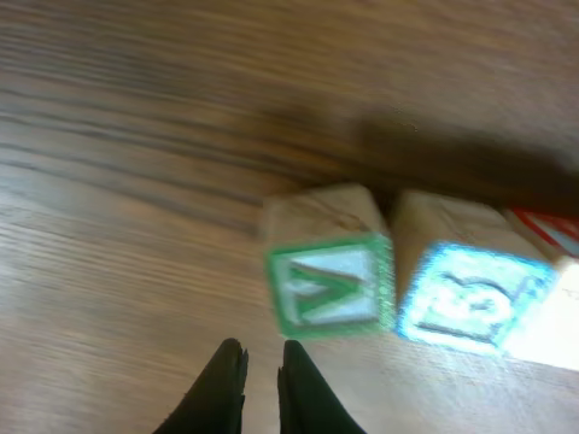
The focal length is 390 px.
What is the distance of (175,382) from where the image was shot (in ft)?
0.515

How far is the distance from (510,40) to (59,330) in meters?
0.175

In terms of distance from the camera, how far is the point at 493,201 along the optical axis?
0.120 meters

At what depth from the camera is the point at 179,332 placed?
0.145 meters

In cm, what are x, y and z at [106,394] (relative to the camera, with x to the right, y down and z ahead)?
(-7.8, 7.6, 16.1)

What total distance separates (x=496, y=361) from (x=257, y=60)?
13.3 centimetres

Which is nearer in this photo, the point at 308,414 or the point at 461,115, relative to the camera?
the point at 308,414

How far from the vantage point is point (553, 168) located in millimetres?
115

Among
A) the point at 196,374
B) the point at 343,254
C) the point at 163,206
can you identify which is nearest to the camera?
the point at 343,254

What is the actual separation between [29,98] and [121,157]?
3.0 cm

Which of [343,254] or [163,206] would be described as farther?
[163,206]

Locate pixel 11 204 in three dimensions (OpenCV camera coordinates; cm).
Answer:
(-9.2, -0.4, 12.2)

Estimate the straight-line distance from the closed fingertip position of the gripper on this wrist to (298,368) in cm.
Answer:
2.2

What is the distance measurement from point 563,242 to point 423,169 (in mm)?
38

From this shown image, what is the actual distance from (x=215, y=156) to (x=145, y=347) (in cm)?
8.5

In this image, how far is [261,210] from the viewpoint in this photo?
0.122m

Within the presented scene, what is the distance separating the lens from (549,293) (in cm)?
9.5

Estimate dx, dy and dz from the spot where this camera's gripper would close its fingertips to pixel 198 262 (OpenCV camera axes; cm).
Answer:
(-2.3, -1.9, 3.6)

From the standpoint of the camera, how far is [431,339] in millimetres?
104

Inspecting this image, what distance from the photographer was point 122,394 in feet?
0.529

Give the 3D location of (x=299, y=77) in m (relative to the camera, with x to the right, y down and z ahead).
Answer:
(0.003, -0.037, 0.104)

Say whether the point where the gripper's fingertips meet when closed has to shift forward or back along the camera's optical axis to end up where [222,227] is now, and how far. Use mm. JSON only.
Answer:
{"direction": "forward", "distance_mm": 30}

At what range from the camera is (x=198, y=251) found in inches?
5.07

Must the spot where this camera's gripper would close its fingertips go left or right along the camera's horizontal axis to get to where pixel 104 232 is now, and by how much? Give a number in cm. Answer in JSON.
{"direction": "left", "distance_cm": 5.4}

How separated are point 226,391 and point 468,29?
10.0 cm

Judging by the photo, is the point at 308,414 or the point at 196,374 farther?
the point at 196,374

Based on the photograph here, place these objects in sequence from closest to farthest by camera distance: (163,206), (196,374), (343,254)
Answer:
(343,254), (163,206), (196,374)
